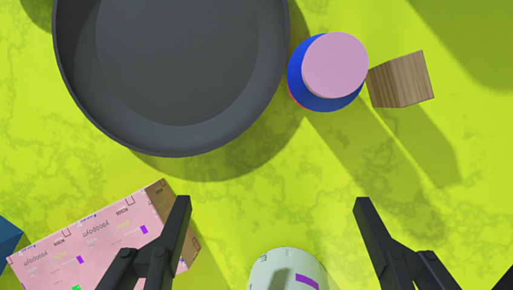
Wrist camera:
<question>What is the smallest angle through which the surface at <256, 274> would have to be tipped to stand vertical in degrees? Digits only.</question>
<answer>0</answer>
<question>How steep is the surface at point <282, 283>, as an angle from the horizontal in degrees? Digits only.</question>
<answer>90</answer>
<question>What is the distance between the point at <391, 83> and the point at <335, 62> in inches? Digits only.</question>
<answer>3</answer>
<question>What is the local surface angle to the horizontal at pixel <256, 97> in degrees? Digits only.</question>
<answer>33</answer>
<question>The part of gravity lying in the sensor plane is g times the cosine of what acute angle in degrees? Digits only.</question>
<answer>79</answer>
